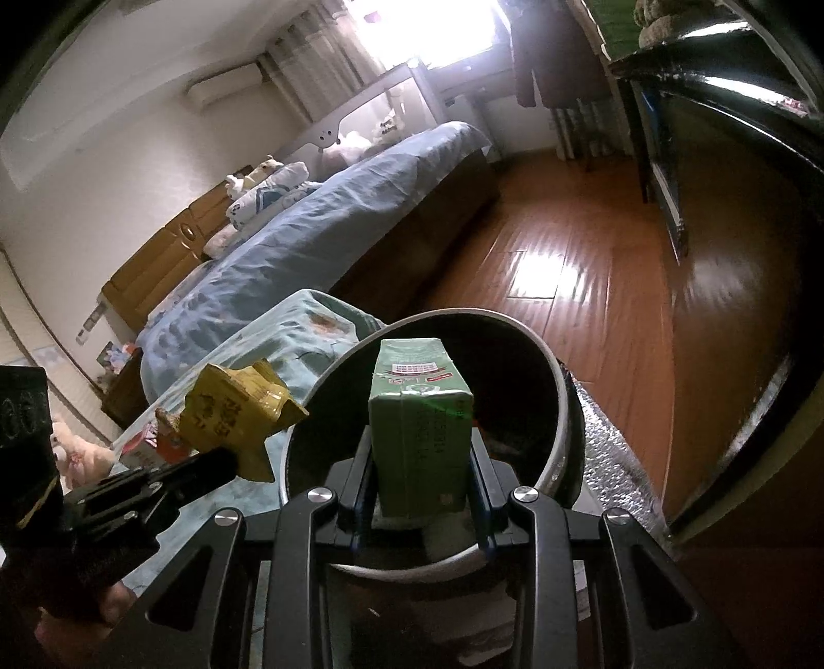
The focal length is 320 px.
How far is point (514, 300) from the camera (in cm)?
96.7
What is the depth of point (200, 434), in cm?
13.3
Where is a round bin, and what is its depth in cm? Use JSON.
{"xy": [508, 412], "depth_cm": 24.3}
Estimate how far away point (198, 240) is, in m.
2.011
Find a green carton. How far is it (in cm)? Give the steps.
Pixel: (418, 398)
Endpoints: (371, 427), (471, 427)
Span in pixels = 471 - 371 = 100 px
Actual span: about 3.0 cm
Depth = focal length * actual span / span in pixels = 320 * 3.0 / 100 = 9.6 cm
